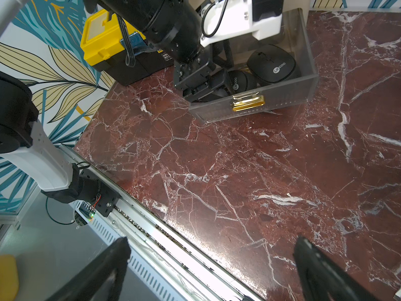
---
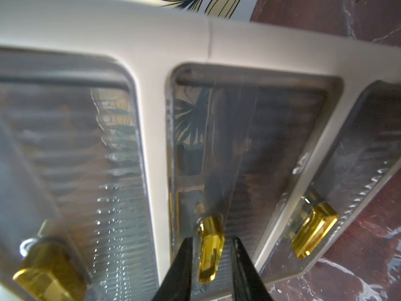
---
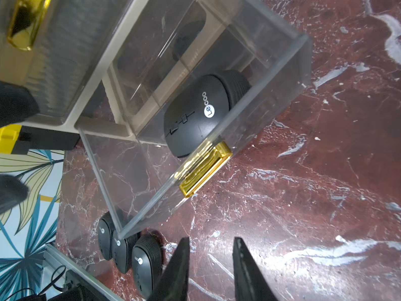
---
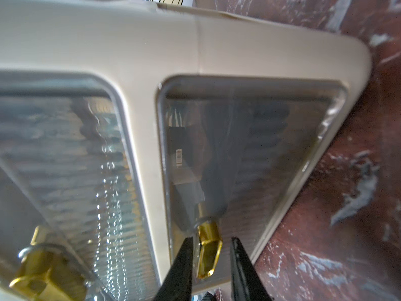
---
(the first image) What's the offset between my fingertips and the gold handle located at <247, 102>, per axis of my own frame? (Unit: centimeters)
right 5.5, up 3.1 and forward 19.9
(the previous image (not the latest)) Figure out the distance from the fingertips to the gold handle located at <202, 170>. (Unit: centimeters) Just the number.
4.4
